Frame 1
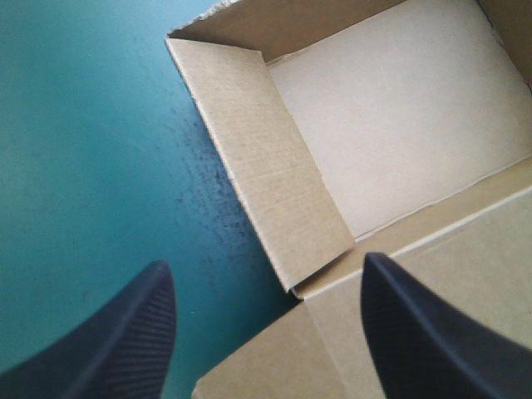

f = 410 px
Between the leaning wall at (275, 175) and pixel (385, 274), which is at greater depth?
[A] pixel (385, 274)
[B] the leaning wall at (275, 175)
B
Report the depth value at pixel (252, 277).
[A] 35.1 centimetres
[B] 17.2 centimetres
A
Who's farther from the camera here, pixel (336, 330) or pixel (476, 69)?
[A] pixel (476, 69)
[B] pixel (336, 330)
A
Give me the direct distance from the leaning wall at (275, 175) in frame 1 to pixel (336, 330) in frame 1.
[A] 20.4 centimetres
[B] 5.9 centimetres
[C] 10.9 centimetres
C
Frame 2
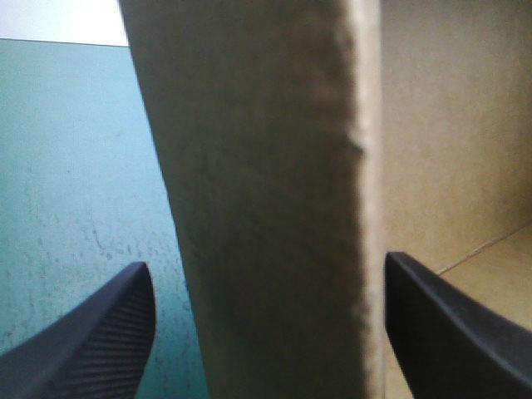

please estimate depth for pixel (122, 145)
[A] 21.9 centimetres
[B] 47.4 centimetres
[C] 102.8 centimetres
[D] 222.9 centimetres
B
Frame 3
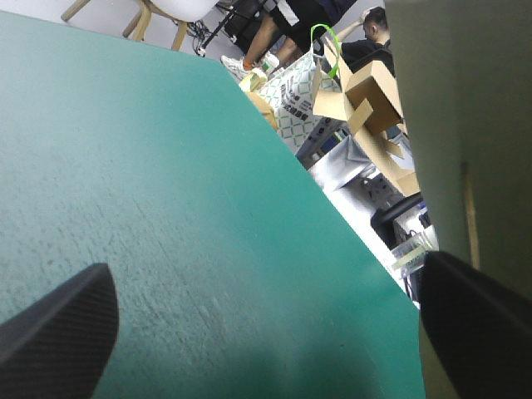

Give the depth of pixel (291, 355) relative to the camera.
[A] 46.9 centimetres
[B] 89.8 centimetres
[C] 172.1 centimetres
A
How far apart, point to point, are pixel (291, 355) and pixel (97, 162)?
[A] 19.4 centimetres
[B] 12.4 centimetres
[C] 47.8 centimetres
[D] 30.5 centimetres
D
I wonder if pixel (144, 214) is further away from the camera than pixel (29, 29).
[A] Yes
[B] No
B
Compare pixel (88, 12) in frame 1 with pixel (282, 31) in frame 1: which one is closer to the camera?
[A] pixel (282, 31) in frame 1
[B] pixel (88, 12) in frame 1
A
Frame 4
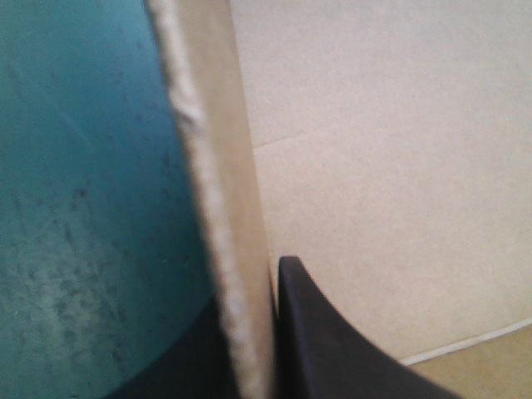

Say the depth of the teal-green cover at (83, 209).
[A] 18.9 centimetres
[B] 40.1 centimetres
A
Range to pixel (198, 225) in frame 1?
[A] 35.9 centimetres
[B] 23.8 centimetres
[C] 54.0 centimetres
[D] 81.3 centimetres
A
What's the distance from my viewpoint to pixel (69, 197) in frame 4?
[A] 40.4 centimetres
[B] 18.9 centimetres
B
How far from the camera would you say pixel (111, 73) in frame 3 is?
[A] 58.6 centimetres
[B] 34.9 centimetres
A
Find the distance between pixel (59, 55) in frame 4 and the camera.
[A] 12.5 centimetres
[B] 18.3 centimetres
B
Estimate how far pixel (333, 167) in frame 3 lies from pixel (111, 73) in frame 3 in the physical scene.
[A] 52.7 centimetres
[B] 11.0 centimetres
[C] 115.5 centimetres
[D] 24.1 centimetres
C
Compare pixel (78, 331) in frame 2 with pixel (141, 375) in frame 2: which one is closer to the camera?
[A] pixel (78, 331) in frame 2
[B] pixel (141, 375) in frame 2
A
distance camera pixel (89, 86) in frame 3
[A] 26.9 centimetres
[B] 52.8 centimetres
B
